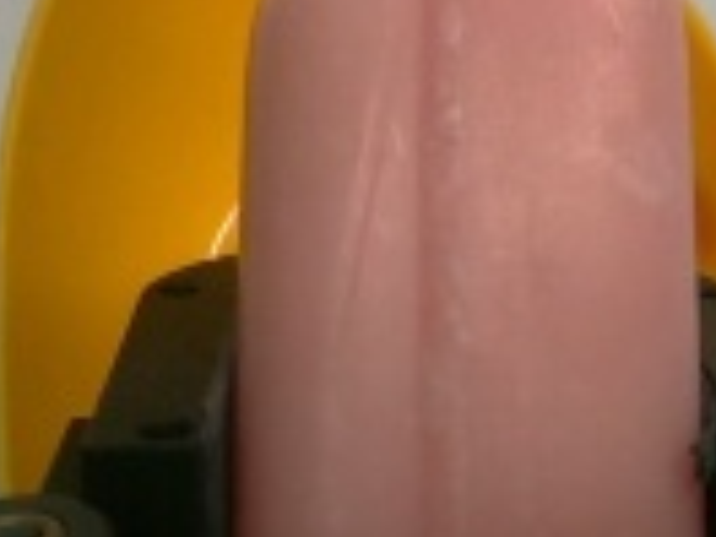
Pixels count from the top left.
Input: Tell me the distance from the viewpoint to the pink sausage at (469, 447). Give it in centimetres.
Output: 6.3 cm
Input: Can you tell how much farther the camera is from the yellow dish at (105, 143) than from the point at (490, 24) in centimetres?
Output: 4.8 cm
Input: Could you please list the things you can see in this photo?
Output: I can see a pink sausage-like object, black gripper parts on either side of it, and a rounded yellow dish behind.
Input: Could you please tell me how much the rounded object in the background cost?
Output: I'm sorry, but I can't tell what it cost from a photo.
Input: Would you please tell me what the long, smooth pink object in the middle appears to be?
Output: It appears to be a sausage, though I can't be sure whether it's real or a toy.
